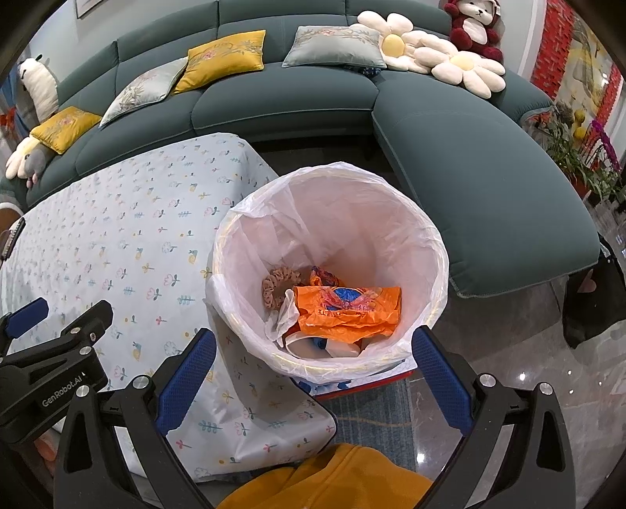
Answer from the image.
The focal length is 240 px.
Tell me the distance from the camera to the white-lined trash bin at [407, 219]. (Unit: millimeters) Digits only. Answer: 292
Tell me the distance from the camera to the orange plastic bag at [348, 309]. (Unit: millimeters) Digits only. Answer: 326
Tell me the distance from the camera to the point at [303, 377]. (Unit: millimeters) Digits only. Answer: 181
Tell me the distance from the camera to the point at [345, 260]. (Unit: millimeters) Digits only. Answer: 430
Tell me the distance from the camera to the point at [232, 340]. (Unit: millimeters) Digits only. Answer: 246
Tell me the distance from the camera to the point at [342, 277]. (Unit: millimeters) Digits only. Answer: 444
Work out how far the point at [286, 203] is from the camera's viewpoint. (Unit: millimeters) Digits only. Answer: 310
